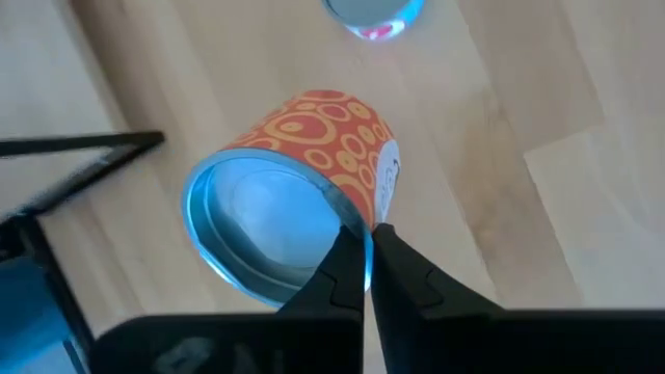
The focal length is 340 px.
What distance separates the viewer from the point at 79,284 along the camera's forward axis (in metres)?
0.378

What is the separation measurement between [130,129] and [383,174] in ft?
0.942

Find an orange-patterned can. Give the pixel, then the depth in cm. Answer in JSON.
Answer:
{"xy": [312, 156], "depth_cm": 9.5}

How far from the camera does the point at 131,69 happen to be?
0.298m

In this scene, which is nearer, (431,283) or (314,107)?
(431,283)

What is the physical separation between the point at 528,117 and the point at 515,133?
1.1 cm

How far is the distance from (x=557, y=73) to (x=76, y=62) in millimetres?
338

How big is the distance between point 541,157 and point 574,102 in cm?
3.5

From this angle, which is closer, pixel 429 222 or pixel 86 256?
pixel 429 222

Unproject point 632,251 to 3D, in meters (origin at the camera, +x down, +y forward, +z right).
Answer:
(0.040, 0.199, 0.179)

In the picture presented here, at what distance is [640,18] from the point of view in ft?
0.587

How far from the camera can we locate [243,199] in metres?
0.123

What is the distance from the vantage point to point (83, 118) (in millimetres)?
267

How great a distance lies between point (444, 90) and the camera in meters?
0.217

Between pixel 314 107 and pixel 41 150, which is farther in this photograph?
pixel 41 150

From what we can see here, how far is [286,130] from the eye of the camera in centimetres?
10.2

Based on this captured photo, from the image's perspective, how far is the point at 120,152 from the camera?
0.281 metres

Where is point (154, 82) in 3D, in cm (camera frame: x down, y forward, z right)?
(-9.0, 29.3, -15.6)
